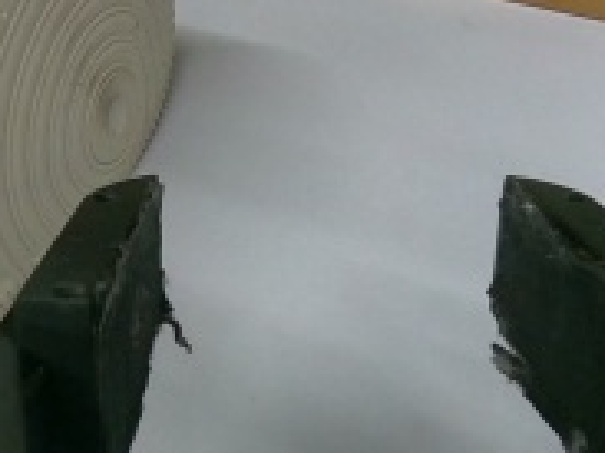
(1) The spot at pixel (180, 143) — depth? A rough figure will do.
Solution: 0.19 meters
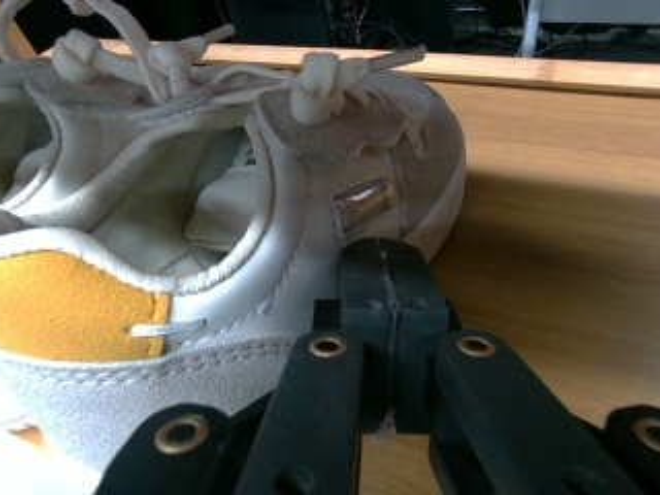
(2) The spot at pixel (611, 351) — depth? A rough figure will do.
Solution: 0.12 meters
